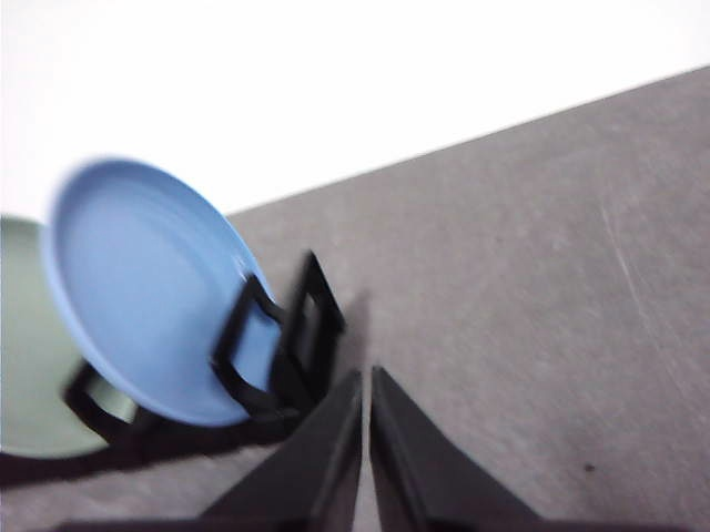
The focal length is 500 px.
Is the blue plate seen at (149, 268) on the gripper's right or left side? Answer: left
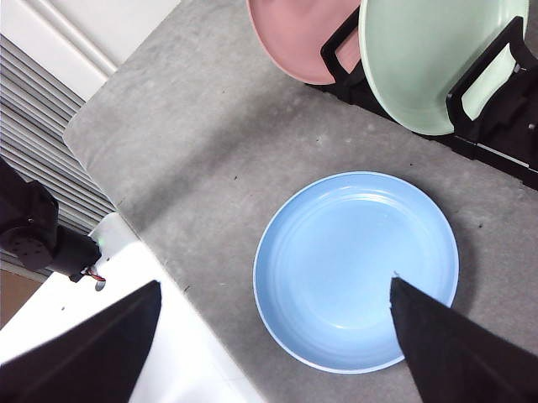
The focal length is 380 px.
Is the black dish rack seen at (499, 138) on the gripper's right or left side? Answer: right
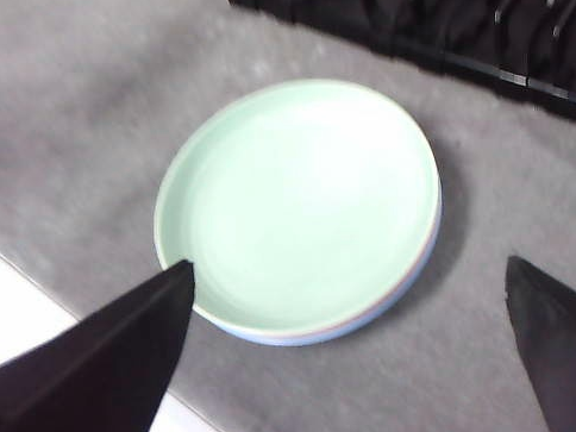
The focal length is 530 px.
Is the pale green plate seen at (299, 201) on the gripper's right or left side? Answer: left
